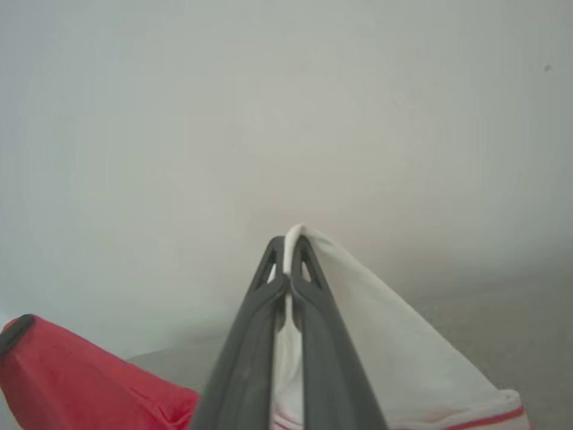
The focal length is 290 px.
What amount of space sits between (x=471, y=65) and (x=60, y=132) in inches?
26.11

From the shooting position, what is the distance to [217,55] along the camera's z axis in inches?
16.45

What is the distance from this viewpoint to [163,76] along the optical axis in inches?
17.80

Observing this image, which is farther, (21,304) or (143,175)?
(21,304)

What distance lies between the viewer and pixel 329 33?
14.70 inches

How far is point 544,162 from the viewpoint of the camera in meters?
0.378

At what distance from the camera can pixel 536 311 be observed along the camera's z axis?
30.3 cm

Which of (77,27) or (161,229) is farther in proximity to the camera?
(161,229)

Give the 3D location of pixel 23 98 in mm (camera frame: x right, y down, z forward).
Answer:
(-462, -204, 532)

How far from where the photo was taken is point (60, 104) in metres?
0.519

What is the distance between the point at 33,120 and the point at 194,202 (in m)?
0.330

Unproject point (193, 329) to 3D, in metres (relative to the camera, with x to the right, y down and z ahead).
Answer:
(-0.242, 0.301, 0.757)

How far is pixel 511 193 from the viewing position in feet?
1.336

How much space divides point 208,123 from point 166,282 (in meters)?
0.400

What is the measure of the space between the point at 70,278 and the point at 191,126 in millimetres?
596

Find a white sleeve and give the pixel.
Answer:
(383, 334)

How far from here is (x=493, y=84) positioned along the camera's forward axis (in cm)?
35.3

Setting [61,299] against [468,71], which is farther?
[61,299]
